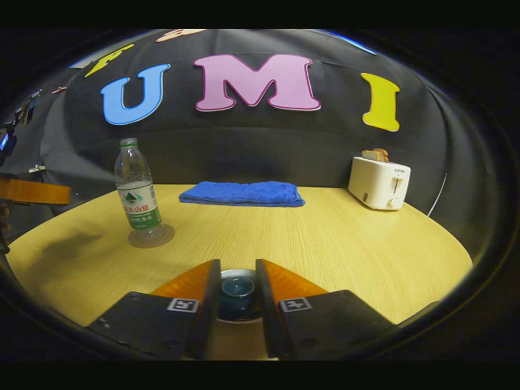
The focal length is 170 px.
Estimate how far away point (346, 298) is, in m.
0.06
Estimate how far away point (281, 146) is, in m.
0.55
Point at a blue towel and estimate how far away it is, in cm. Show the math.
Pixel: (271, 194)
Edge pixels: (181, 194), (298, 194)
Size in pixels = 298 - 181 = 117 px
Physical size: about 37.3 cm
Depth = focal length * physical size / size in pixels = 170 * 37.3 / 117 = 54.2 cm
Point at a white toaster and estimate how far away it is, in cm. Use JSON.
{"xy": [379, 179], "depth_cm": 37.3}
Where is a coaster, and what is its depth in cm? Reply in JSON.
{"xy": [138, 242], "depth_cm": 29.0}
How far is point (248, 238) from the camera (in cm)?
32.8
